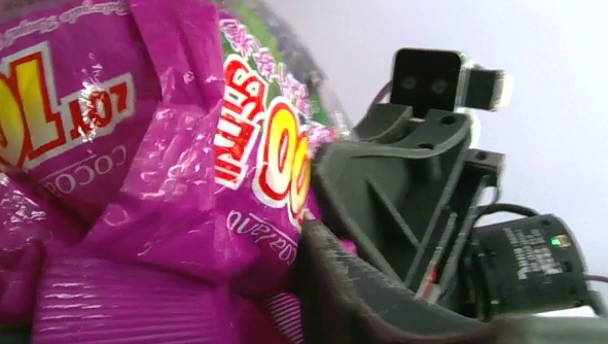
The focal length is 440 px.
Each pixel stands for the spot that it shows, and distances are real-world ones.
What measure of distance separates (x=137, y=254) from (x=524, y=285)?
243 millimetres

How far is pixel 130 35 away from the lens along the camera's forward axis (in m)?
0.079

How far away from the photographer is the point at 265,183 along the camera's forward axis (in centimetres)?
10.0

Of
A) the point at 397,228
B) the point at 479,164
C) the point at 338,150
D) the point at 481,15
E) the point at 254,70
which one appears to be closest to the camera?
the point at 254,70

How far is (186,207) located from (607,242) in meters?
0.777

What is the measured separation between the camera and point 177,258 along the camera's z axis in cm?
7.8

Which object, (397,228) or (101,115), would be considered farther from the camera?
(397,228)

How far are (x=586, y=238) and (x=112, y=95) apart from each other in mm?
779

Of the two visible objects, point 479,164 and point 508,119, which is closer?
point 479,164

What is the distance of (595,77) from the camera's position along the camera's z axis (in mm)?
656

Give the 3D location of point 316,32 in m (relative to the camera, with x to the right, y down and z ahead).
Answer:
(0.019, -0.228, 0.720)

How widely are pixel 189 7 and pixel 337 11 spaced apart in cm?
66.4

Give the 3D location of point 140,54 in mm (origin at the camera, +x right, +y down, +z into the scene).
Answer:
(-31, -22, 79)

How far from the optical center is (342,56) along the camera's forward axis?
0.717m

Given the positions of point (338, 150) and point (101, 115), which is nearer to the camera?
point (101, 115)

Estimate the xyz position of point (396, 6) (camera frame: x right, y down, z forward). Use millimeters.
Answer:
(142, -256, 690)

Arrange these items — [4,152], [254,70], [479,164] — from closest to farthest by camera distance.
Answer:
[4,152] < [254,70] < [479,164]

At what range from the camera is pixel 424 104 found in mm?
270

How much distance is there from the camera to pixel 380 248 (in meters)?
0.190

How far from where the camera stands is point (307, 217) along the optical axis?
0.128 m

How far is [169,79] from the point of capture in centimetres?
7.9

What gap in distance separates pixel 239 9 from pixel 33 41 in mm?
47

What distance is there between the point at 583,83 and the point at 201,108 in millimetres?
720
